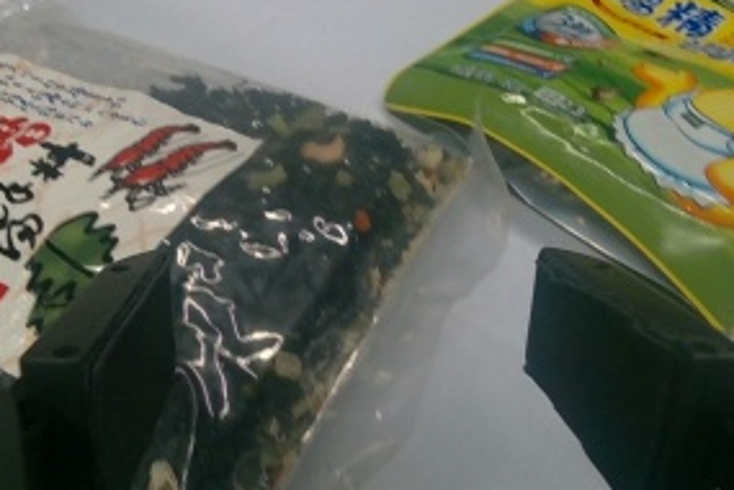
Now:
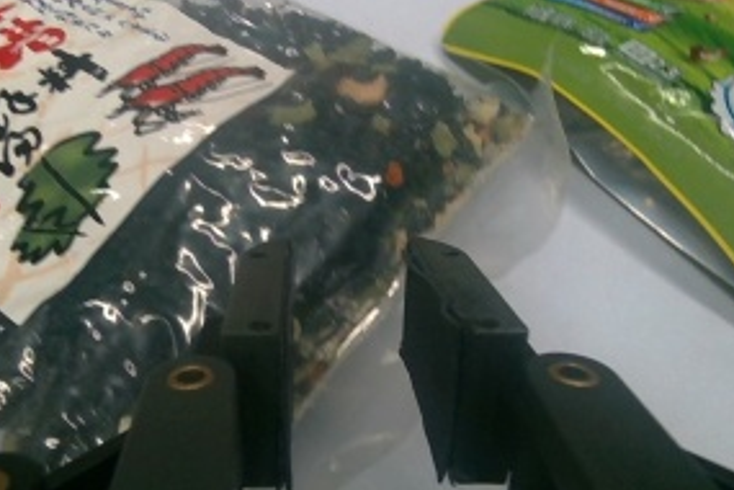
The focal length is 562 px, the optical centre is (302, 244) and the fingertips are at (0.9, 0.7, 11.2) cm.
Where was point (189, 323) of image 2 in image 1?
[202, 371]
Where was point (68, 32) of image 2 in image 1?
[52, 125]
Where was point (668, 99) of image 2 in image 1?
[579, 132]
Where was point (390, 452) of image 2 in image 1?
[391, 459]
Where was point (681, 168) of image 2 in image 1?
[599, 189]
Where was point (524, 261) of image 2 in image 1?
[482, 282]
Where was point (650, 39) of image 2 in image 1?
[557, 85]
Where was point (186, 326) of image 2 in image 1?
[200, 374]
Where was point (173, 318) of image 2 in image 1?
[189, 368]
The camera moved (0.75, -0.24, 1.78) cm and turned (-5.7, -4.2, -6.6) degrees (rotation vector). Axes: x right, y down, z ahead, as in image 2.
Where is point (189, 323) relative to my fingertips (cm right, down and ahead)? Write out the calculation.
Same point in image 1: (202, 371)
Lens distortion: small
Corrected for the turn = (202, 371) rotated by (5.7, 4.2, 6.6) degrees = (235, 303)
Parallax in x = 235 − 189 = 46 px
Pixels from centre = 235 − 302 = -67 px
Depth = (focal length × move right − pixels from centre × move ahead) / parallax = (562 × 0.75 − (-67) × 1.78) / 46 = (421.5 − (-119.26)) / 46 = 540.76 / 46 = 11.8 cm
Right of the camera = (x − centre x) × depth / focal length = (189 − 302) × 11.8 / 562 = -2.4 cm
Down from the camera = (y − centre y) × depth / focal length = (323 − 244) × 11.8 / 562 = 1.7 cm
Offset = (right, down, depth) − fingertips = (-2.4, 1.7, 11.8) − (0.9, 0.7, 11.2) = (-3.3, 1.0, 0.6) cm
Would the fingertips close on that exact spot? maybe
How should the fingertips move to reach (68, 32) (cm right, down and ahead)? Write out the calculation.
Same point in image 1: (52, 125)
Lens distortion: small
Corrected for the turn = (52, 125) rotated by (5.7, 4.2, 6.6) degrees = (112, 44)
Parallax in x = 112 − 68 = 44 px
Pixels from centre = 112 − 302 = -190 px
Depth = (focal length × move right − pixels from centre × move ahead) / parallax = (562 × 0.75 − (-190) × 1.78) / 44 = (421.5 − (-338.2)) / 44 = 759.7 / 44 = 17.3 cm
Right of the camera = (x − centre x) × depth / focal length = (68 − 302) × 17.3 / 562 = -7.2 cm
Down from the camera = (y − centre y) × depth / focal length = (32 − 244) × 17.3 / 562 = -6.5 cm
Offset = (right, down, depth) − fingertips = (-7.2, -6.5, 17.3) − (0.9, 0.7, 11.2) = (-8.1, -7.2, 6.1) cm
Would the fingertips close on that exact spot? no
